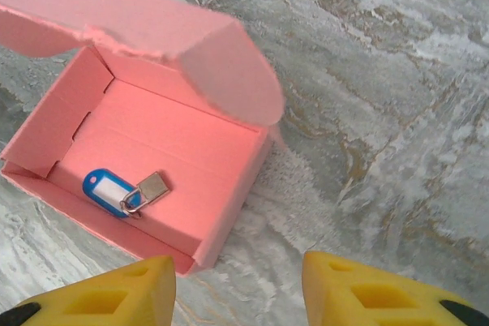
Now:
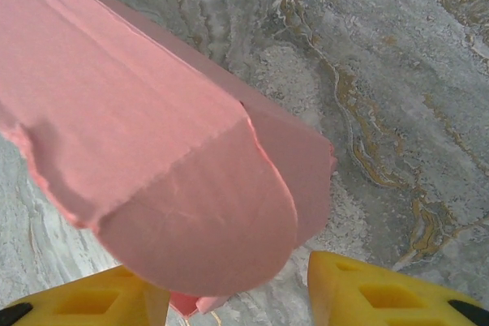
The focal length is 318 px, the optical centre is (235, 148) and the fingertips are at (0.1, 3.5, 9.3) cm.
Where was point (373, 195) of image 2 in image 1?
[310, 146]
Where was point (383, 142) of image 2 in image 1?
[306, 106]
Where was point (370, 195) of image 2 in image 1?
[308, 146]
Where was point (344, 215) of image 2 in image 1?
[292, 167]
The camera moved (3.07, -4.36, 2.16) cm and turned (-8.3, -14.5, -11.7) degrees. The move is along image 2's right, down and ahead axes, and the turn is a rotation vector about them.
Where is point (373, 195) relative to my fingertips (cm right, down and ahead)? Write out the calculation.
In image 1: (310, 146)
Lens distortion: small
Without the rotation = (310, 146) rotated by (8.3, 14.5, 11.7) degrees = (407, 123)
Shift in y = 123 - 195 = -72 px
Pixels from centre = 123 - 148 = -25 px
Depth = (focal length * move down - pixels from centre * move ahead) / shift = (318 * (-4.36) - (-25) * 2.16) / (-72) = (-1386.48 - (-54)) / (-72) = -1332.48 / (-72) = 18.5 cm
Right of the camera = (x - centre x) * depth / focal length = (373 - 235) * 18.5 / 318 = 8.0 cm
Down from the camera = (y - centre y) * depth / focal length = (195 - 148) * 18.5 / 318 = 2.7 cm
Offset = (right, down, depth) - fingertips = (8.0, 2.7, 18.5) - (0.1, 3.5, 9.3) = (7.9, -0.8, 9.2) cm
Would the fingertips close on that exact spot? no
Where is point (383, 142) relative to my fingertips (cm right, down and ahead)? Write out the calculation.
In image 1: (306, 106)
Lens distortion: small
Without the rotation = (306, 106) rotated by (8.3, 14.5, 11.7) degrees = (414, 78)
Shift in y = 78 - 142 = -64 px
Pixels from centre = 78 - 148 = -70 px
Depth = (focal length * move down - pixels from centre * move ahead) / shift = (318 * (-4.36) - (-70) * 2.16) / (-64) = (-1386.48 - (-151.2)) / (-64) = -1235.28 / (-64) = 19.3 cm
Right of the camera = (x - centre x) * depth / focal length = (383 - 235) * 19.3 / 318 = 9.0 cm
Down from the camera = (y - centre y) * depth / focal length = (142 - 148) * 19.3 / 318 = -0.4 cm
Offset = (right, down, depth) - fingertips = (9.0, -0.4, 19.3) - (0.1, 3.5, 9.3) = (8.9, -3.9, 10.0) cm
Would the fingertips close on that exact spot? no
